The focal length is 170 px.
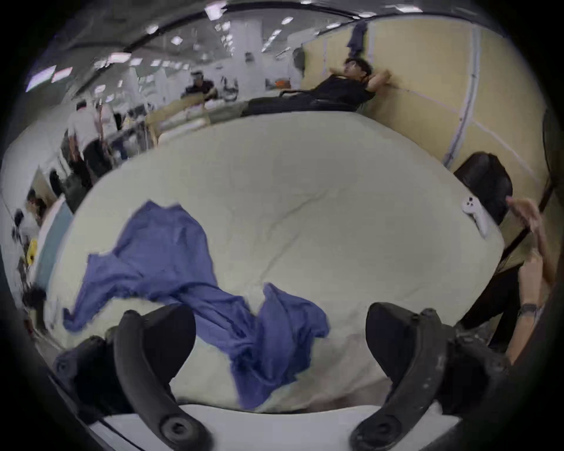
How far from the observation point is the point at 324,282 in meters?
0.235

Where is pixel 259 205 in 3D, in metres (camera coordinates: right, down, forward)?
(-0.048, -0.043, 0.346)

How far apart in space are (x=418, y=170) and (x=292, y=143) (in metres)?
0.452

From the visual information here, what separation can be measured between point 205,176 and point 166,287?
33.7cm

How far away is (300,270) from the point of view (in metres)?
0.250

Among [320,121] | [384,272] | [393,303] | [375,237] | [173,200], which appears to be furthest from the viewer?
[320,121]

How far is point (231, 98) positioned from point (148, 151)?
1.353 meters

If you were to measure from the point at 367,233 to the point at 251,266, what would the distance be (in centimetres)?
21.4

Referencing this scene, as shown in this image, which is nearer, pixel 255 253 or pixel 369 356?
pixel 369 356

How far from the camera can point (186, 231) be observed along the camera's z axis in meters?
0.311

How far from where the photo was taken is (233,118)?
160.4cm

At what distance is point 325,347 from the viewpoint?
0.578 ft

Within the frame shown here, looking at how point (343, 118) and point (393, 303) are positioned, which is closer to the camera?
point (393, 303)

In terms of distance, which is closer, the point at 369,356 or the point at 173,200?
the point at 369,356

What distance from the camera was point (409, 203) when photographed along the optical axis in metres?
0.325

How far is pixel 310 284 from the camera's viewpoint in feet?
0.770

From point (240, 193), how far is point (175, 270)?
0.220 meters

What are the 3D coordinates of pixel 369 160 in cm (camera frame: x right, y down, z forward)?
(27.5, -20.7, 45.1)

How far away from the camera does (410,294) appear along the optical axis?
20.1cm

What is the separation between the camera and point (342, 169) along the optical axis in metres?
0.417

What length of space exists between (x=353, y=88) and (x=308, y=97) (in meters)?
0.358

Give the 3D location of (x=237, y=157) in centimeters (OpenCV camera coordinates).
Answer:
(-14.6, -22.3, 50.2)

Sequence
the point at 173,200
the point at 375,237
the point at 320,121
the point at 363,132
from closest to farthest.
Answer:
1. the point at 375,237
2. the point at 173,200
3. the point at 363,132
4. the point at 320,121
